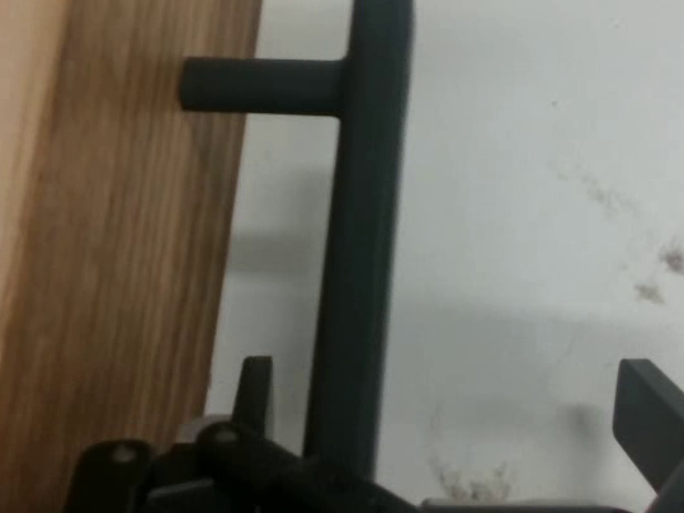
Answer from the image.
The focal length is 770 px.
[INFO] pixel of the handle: (363, 229)
